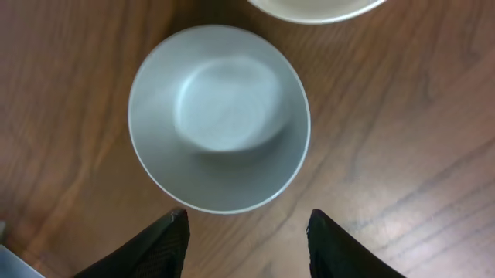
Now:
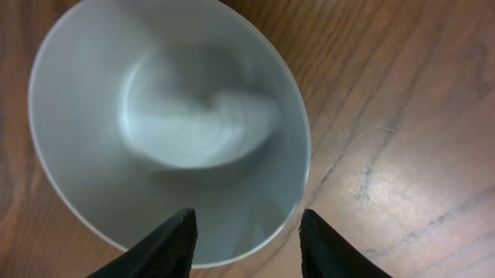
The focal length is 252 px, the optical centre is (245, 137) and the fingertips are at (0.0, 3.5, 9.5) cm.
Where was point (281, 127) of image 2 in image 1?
[291, 122]
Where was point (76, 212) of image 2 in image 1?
[145, 168]
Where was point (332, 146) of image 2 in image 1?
[326, 139]
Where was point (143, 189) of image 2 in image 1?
[186, 164]
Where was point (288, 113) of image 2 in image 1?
[296, 111]
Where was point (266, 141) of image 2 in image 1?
[279, 133]
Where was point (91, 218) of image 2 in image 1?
[154, 175]
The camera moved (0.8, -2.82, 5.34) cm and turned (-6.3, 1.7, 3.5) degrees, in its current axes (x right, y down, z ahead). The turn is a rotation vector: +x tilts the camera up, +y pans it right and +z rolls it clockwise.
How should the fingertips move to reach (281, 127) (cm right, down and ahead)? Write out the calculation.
In image 1: (291, 122)
Lens distortion: small
Corrected for the turn = (291, 122) rotated by (6.3, -1.7, -3.5) degrees = (282, 91)
Shift in y = 91 - 127 = -36 px
Pixels from centre = 91 - 137 = -46 px
Depth = (focal length * move down - pixels from centre * move ahead) / shift = (252 * (-2.82) - (-46) * 5.34) / (-36) = (-710.64 - (-245.64)) / (-36) = -465 / (-36) = 12.9 cm
Right of the camera = (x - centre x) * depth / focal length = (281 - 245) * 12.9 / 252 = 1.8 cm
Down from the camera = (y - centre y) * depth / focal length = (127 - 137) * 12.9 / 252 = -0.5 cm
Offset = (right, down, depth) - fingertips = (1.8, -0.5, 12.9) - (0.0, 3.5, 9.5) = (1.8, -4.0, 3.4) cm
Is that point where the fingertips would close? no
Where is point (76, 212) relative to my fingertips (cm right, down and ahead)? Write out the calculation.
In image 1: (145, 168)
Lens distortion: small
Corrected for the turn = (145, 168) rotated by (6.3, -1.7, -3.5) degrees = (138, 147)
Shift in y = 147 - 212 = -65 px
Pixels from centre = 147 - 137 = 10 px
Depth = (focal length * move down - pixels from centre * move ahead) / shift = (252 * (-2.82) - 10 * 5.34) / (-65) = (-710.64 - 53.4) / (-65) = -764.04 / (-65) = 11.8 cm
Right of the camera = (x - centre x) * depth / focal length = (76 - 245) * 11.8 / 252 = -7.9 cm
Down from the camera = (y - centre y) * depth / focal length = (212 - 137) * 11.8 / 252 = 3.5 cm
Offset = (right, down, depth) - fingertips = (-7.9, 3.5, 11.8) - (0.0, 3.5, 9.5) = (-7.9, 0.0, 2.3) cm
Is that point where the fingertips would close? no
